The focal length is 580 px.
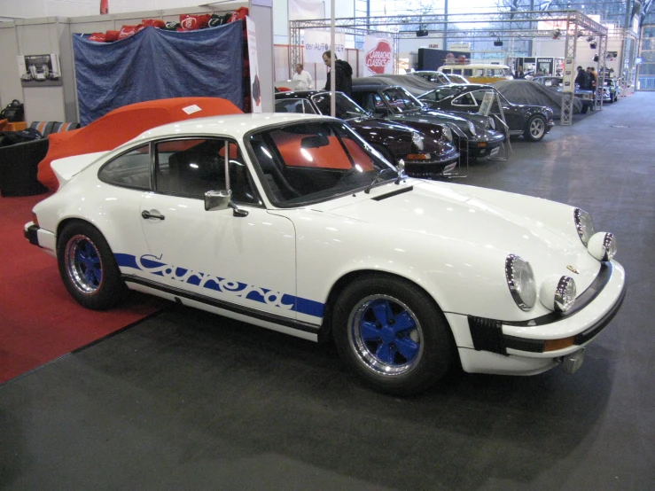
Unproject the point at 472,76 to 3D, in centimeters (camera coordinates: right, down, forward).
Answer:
(631, -732, 2530)

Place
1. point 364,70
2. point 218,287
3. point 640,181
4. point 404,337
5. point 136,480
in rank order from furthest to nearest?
point 364,70 > point 640,181 > point 218,287 > point 404,337 > point 136,480

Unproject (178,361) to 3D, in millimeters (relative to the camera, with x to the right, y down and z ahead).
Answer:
(-879, 683, 3441)

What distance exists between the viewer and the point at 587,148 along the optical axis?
42.6ft

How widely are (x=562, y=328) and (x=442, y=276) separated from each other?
568 millimetres

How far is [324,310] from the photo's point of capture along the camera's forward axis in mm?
3080

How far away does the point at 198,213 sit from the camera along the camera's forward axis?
3.44m

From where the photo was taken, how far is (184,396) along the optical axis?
10.0 ft

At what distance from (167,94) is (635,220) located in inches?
255

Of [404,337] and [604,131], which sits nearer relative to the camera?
[404,337]

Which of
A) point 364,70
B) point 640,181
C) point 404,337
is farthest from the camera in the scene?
point 364,70

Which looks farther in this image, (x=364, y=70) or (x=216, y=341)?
(x=364, y=70)

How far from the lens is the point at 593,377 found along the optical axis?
126 inches

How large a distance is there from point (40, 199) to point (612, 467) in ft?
24.9

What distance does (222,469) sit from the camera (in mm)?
2480

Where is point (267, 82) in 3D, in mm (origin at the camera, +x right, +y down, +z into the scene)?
(-833, -2249, 8062)

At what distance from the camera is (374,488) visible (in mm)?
2348

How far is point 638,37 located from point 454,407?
4670 cm

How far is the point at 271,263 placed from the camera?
3162 mm

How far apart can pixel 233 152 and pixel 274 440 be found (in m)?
1.65

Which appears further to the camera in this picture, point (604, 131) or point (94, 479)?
point (604, 131)

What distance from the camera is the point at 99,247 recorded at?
3928mm

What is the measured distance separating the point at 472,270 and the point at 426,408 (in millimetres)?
756
